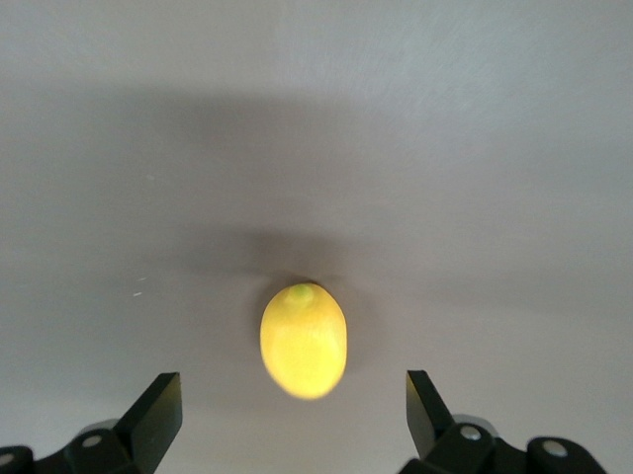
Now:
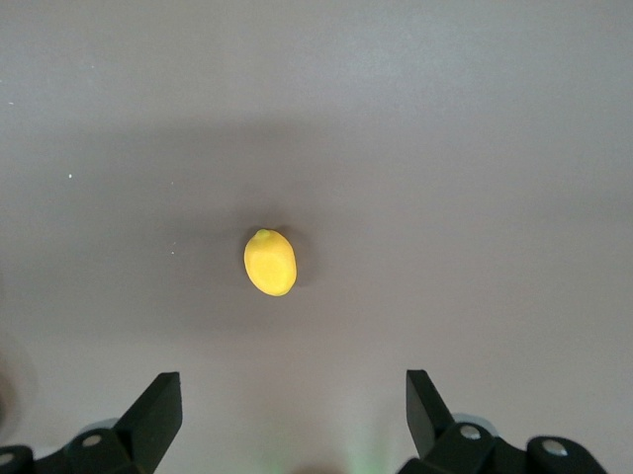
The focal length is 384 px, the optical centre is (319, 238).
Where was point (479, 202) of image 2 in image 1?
out of view
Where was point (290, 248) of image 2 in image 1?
[343, 321]
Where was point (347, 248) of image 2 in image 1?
[430, 326]
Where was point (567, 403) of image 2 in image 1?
out of view
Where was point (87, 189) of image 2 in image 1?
out of view
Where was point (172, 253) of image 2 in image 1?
[138, 292]
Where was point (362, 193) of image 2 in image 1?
[478, 243]
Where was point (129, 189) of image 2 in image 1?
[74, 177]
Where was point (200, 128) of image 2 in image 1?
[215, 89]
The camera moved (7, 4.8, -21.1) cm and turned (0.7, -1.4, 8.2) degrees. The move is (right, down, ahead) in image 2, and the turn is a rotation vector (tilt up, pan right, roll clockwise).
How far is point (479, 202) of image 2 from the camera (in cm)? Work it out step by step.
Match in image 1: out of view, so can't triangulate
Depth by eye ≈ 49.3 cm
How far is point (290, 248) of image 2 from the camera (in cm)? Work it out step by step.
Match in image 1: (343, 321)
Lens distortion: small
Without the rotation = (343, 321) rotated by (-0.7, 1.4, -8.2) degrees = (364, 321)
Shift in x = 364 - 290 = 74 px
Pixels from centre = 364 - 319 = 45 px
Depth = (focal length · move right - pixels from centre · move ahead) / shift = (384 · 7 - 45 · (-21.1)) / 74 = (2688 - (-949.5)) / 74 = 3637.5 / 74 = 49.2 cm
